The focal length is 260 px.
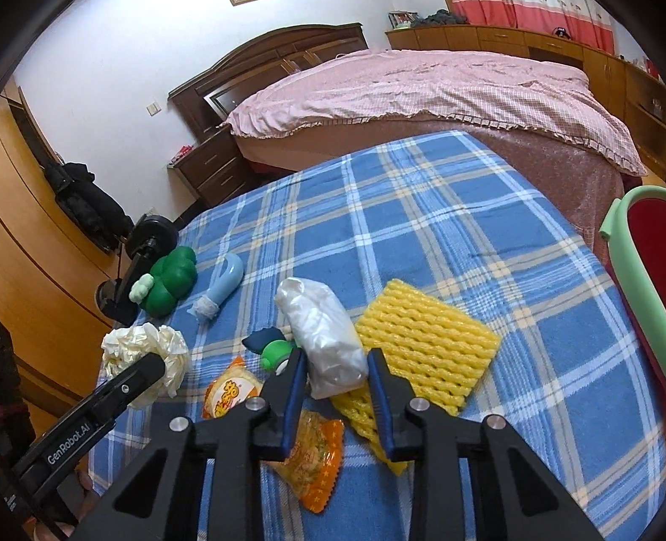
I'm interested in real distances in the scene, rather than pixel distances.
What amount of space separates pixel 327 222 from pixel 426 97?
65.1cm

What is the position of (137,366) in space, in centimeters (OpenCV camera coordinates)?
(-12.3, 5.7, 12.0)

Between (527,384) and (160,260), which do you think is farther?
(160,260)

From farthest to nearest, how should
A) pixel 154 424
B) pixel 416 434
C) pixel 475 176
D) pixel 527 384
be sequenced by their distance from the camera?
pixel 475 176
pixel 154 424
pixel 527 384
pixel 416 434

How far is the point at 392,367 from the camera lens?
0.12m

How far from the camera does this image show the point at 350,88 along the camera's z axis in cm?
93.4

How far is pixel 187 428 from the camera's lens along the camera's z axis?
0.06 metres

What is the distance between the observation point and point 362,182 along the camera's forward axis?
0.26 meters

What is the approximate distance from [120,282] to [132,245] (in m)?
0.06

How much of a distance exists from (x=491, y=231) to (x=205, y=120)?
2050mm

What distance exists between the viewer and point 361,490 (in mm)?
93

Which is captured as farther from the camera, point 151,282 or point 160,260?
point 160,260

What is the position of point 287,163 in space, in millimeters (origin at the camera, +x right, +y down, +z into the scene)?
(-240, -567, 1280)

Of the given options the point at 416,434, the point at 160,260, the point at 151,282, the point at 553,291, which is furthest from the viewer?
the point at 160,260

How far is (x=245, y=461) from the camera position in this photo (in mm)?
49

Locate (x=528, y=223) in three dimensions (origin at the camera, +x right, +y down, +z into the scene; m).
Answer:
(0.149, -0.039, 0.155)

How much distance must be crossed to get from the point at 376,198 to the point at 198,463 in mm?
233

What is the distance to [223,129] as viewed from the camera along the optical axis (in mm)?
1380

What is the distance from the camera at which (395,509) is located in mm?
81

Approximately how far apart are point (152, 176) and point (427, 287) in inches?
78.54

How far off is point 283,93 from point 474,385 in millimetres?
1749

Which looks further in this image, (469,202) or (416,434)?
(469,202)

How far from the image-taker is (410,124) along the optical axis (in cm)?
63.5
